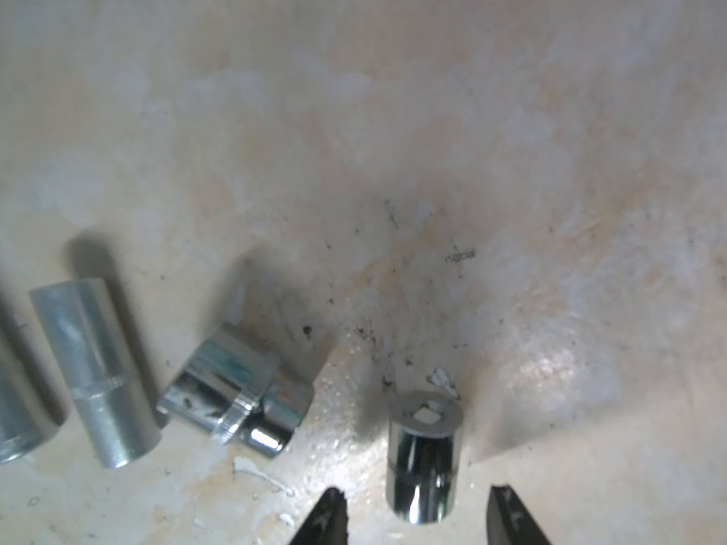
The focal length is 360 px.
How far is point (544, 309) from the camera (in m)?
0.098
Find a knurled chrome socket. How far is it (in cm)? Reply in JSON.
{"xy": [240, 396], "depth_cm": 8.5}
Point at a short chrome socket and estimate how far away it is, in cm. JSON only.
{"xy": [425, 455], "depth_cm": 8.8}
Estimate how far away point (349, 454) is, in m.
0.112
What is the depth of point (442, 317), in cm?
10.0
